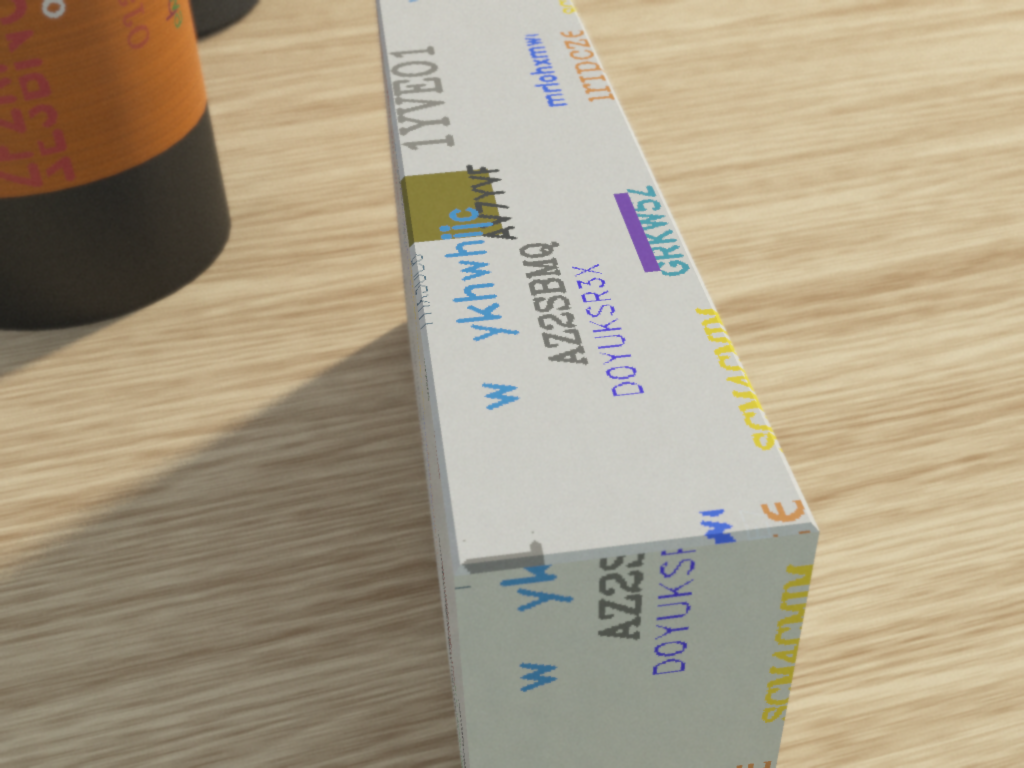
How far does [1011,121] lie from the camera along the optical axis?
0.397 meters

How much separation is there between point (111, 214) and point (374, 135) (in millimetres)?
116

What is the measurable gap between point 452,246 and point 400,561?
0.315 ft

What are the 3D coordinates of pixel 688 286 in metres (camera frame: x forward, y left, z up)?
(0.167, -0.024, 0.013)

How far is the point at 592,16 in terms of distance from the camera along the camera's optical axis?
474mm

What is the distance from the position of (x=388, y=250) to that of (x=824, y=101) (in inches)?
6.49

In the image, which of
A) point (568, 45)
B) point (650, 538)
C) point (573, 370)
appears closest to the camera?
point (650, 538)

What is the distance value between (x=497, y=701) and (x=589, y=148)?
0.313 feet

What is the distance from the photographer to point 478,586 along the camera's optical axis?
13.0 centimetres

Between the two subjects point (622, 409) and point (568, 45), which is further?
point (568, 45)

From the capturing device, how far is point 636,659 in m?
0.141

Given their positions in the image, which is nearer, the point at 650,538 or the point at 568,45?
the point at 650,538

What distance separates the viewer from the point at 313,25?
474 millimetres

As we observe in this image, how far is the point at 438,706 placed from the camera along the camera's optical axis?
0.737ft

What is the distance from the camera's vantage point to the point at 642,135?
0.396 m

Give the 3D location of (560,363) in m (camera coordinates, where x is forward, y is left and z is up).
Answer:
(0.155, -0.006, 0.003)

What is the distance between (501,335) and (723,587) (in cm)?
4.5

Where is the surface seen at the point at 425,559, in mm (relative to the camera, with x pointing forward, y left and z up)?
(253, 18, -36)

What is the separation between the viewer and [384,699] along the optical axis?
226 mm

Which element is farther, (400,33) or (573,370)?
(400,33)

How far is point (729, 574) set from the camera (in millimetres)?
134

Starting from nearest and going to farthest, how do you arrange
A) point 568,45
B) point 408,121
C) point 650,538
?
1. point 650,538
2. point 408,121
3. point 568,45

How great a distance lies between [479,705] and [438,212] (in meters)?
0.076
